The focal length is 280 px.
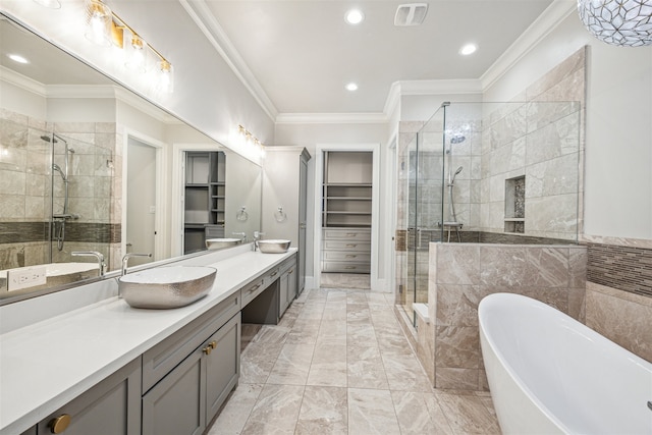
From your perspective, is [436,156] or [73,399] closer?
[73,399]

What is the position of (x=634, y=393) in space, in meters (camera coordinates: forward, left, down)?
(1.19, -1.30, 0.74)

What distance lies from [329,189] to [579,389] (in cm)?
495

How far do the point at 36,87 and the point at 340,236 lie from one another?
4.85 meters

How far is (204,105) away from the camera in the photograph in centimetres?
232

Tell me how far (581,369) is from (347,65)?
2988 millimetres

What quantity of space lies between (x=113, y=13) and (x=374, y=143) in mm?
3458

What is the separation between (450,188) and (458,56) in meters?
1.38

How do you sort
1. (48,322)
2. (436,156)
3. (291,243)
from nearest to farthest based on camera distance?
(48,322), (436,156), (291,243)

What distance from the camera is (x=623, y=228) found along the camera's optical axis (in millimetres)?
1589

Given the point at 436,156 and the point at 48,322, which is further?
the point at 436,156

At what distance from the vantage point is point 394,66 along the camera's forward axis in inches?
118

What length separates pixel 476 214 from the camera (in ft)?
9.23

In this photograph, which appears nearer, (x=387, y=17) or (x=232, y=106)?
(x=387, y=17)

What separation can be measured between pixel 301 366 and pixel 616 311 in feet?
6.77

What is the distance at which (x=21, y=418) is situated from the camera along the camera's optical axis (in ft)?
1.91

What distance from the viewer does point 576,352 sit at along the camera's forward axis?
1.43 m

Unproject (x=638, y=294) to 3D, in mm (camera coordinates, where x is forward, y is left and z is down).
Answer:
(1504, -1660, 412)

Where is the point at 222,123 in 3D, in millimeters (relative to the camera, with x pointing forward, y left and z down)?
(2664, 974, -883)

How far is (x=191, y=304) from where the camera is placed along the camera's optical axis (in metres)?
1.32

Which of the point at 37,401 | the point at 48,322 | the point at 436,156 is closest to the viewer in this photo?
the point at 37,401

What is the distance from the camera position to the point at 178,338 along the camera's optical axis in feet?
3.79

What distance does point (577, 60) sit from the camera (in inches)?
76.6
